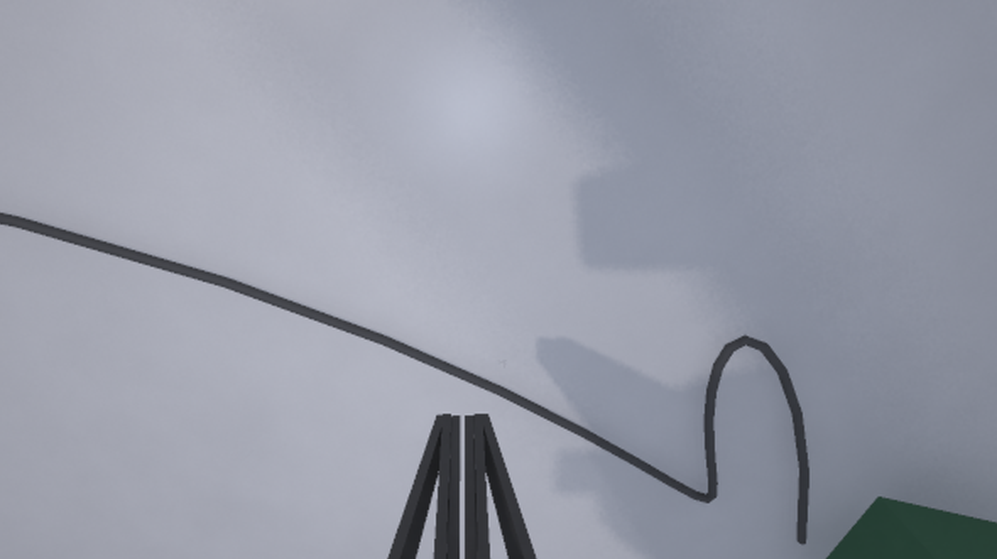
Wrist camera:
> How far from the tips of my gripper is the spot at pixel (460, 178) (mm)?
Roughly 71mm.
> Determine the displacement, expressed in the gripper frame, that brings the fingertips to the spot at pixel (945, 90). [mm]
Right by 128mm; up by 56mm; forward by 59mm.
